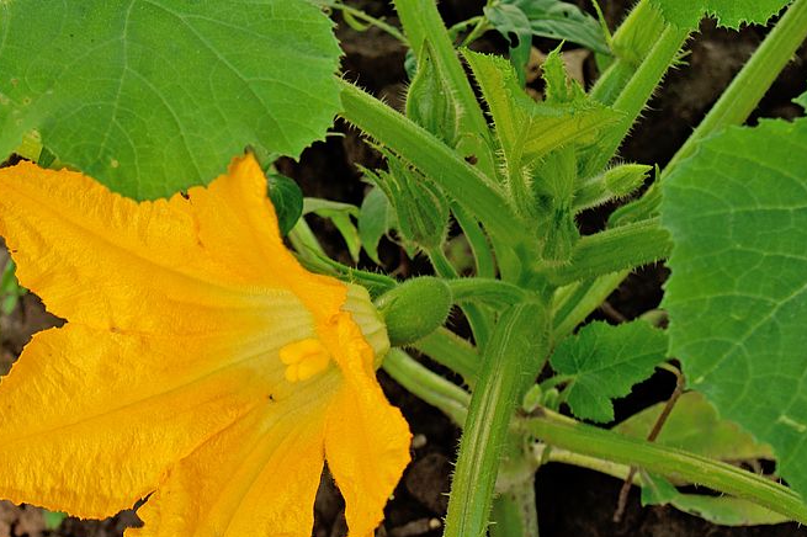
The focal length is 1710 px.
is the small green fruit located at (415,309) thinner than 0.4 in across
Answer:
no
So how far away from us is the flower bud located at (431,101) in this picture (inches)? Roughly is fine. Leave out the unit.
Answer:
20
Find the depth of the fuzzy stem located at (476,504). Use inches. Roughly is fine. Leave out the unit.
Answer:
20
